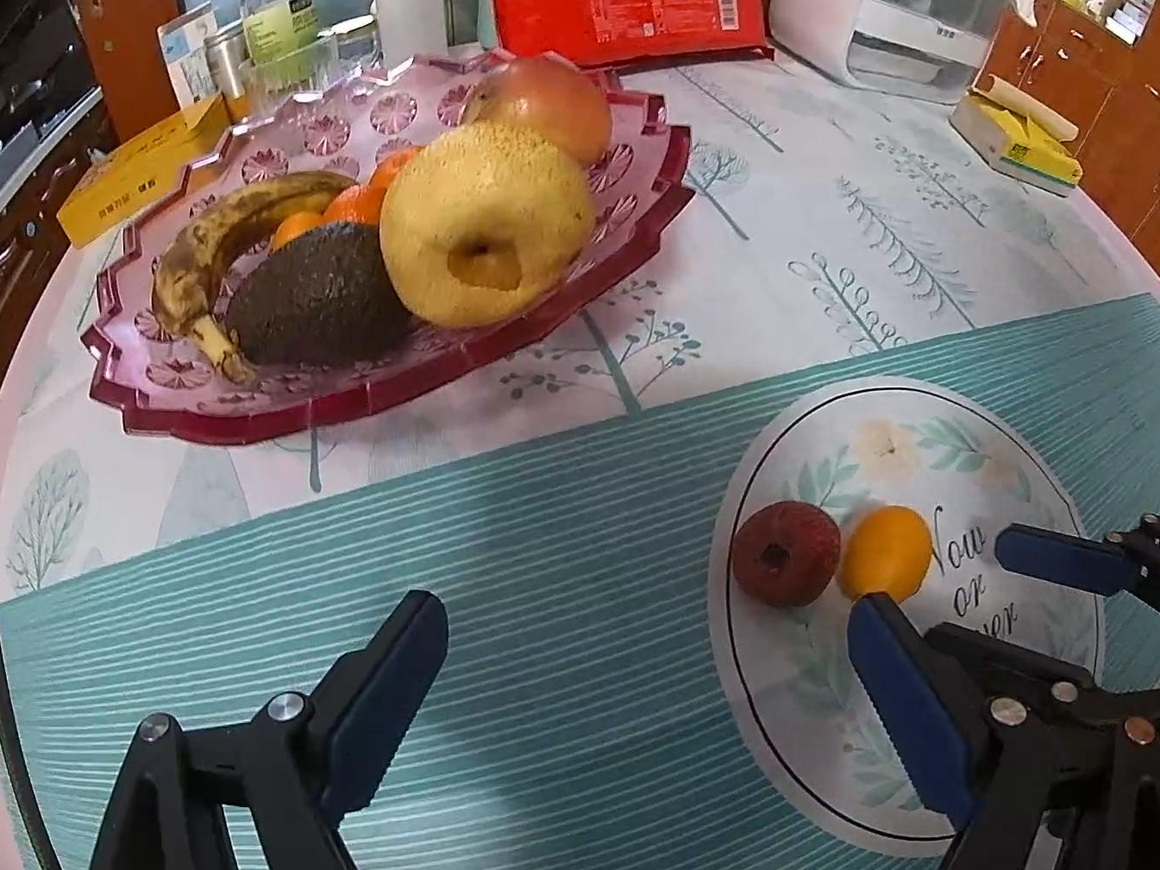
Using depth, how far is the small red fruit at (785, 551) from the small orange at (301, 220)? Use inches. About 10.1 inches.
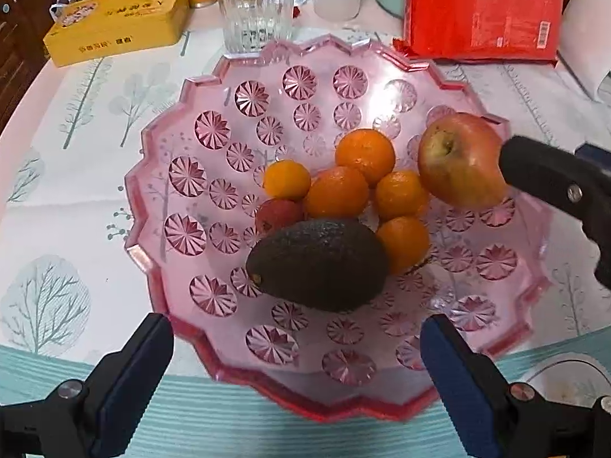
Using depth, how far is the avocado at (317, 264) from the yellow box at (145, 16)? Use inches. About 13.5 inches.
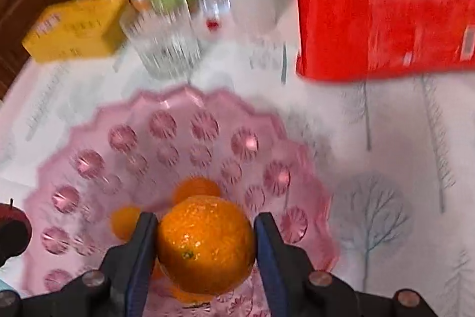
Using depth, how far is the small orange at (205, 237) from the yellow box at (83, 27)? Use inches. About 16.5 inches.
